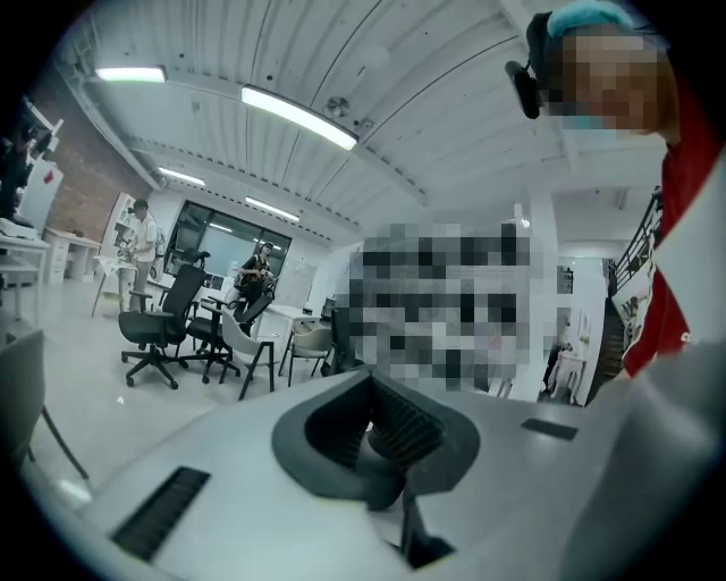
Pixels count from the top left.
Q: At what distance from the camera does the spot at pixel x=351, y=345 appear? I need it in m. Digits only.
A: 1.40
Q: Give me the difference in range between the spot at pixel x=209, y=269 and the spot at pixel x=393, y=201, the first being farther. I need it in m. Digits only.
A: 0.95
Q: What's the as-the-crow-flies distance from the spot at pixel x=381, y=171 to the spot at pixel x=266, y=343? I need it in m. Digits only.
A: 2.22
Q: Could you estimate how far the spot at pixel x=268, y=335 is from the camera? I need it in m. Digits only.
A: 3.08
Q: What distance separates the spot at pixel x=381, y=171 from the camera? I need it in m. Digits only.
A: 1.87
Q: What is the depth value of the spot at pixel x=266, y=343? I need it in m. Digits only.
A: 1.20
